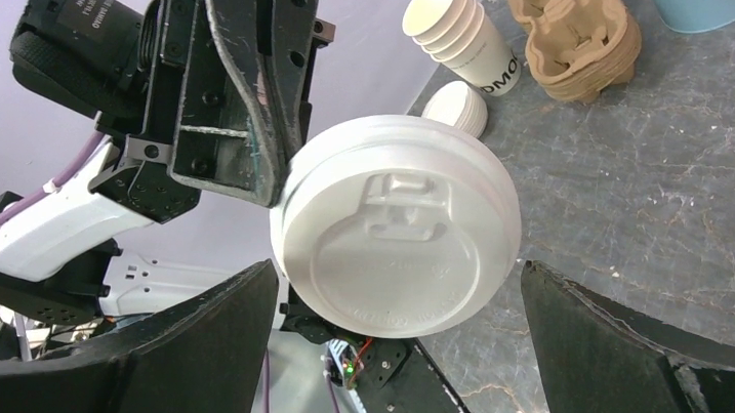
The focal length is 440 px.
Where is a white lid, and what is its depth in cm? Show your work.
Position in the image: (394, 220)
Edge pixels: (286, 183), (509, 272)
Span in the image = sqrt((509 - 286)**2 + (272 - 183)**2) = 240 px
True span ~ 8.1 cm
Distance from the camera = focal length * true span / span in the image = 440 * 8.1 / 240 = 14.8 cm
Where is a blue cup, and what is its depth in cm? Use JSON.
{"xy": [702, 0], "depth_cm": 41.6}
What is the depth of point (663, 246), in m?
0.400
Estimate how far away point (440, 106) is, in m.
0.630
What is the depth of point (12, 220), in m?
0.372
